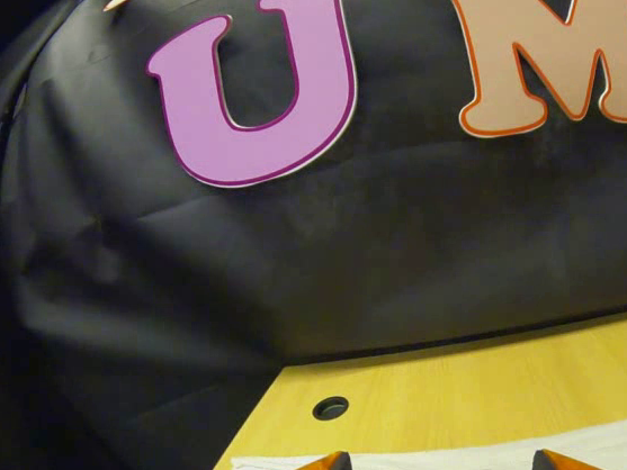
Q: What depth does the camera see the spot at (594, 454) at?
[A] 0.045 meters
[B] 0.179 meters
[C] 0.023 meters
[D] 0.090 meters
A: B
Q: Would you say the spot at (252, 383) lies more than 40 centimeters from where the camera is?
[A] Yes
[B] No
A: A
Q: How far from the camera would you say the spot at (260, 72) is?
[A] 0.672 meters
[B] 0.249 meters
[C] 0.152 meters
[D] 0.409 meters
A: D
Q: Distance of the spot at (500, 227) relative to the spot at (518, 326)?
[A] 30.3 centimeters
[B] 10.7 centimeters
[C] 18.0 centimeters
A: C
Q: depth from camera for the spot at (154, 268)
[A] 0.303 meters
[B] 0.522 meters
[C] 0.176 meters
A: B
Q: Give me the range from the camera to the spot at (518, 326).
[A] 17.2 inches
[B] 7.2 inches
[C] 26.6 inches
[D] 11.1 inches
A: A
